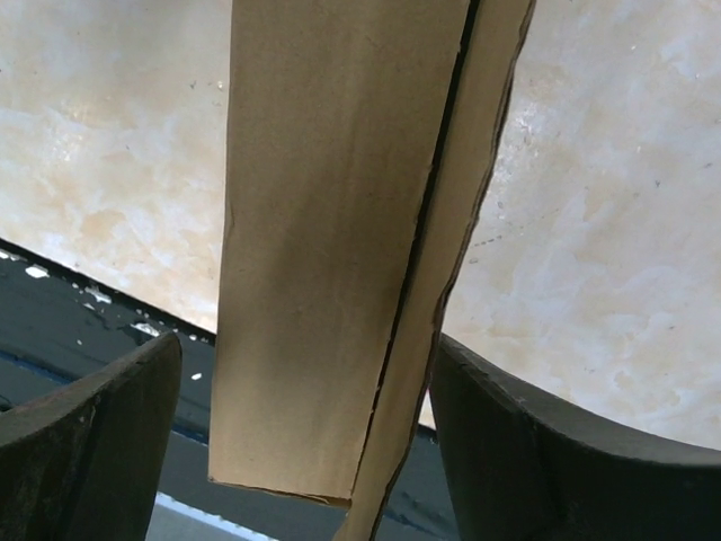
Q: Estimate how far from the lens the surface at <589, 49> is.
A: Approximately 7.4 inches
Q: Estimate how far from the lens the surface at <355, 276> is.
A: Approximately 4.9 inches
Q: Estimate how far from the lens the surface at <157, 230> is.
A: Approximately 8.6 inches
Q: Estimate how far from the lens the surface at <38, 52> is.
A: Approximately 7.3 inches
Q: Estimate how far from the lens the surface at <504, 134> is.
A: Approximately 7.9 inches
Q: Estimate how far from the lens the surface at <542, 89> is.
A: Approximately 7.6 inches
